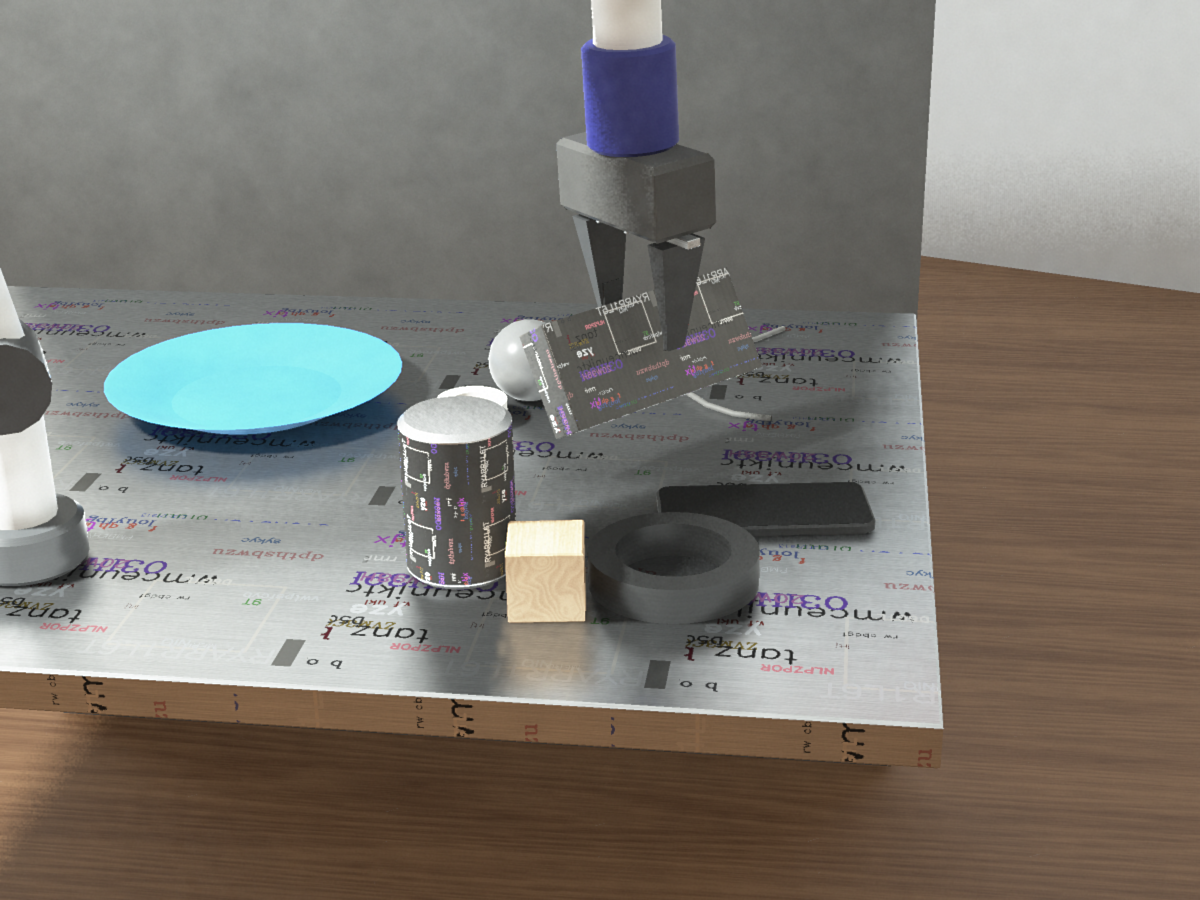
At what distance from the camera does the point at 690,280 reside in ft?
4.124

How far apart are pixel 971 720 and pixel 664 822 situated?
0.434 meters

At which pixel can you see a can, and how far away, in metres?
[457, 490], 1.122 metres

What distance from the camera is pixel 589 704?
40.34 inches

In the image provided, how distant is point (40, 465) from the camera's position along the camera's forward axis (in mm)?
1164

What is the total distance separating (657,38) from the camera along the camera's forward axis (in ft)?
3.957

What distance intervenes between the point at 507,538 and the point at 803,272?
824mm

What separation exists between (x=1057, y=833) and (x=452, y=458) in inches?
43.96

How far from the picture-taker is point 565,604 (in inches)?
43.56

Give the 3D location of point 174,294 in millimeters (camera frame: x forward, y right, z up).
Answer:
(1722, -415, 152)

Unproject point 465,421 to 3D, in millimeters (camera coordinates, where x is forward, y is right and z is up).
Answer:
(1130, -86, 18)

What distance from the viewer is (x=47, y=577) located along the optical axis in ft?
3.839

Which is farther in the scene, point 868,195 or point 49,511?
point 868,195

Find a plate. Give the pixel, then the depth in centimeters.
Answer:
(253, 377), 150.2 centimeters

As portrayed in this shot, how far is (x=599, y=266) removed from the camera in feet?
4.316

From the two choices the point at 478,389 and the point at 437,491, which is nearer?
the point at 437,491

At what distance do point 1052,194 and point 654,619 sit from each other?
2827 mm

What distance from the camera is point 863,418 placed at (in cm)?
140.8

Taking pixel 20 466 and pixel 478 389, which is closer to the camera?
pixel 20 466
